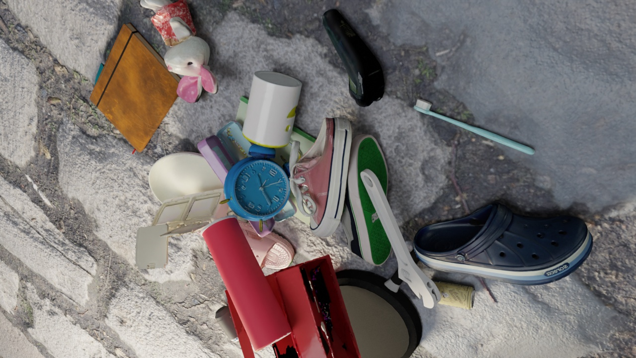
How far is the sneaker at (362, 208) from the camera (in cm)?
77.3
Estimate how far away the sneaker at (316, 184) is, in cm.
74.7
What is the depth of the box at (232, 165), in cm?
86.3
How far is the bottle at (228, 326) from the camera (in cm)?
113.6
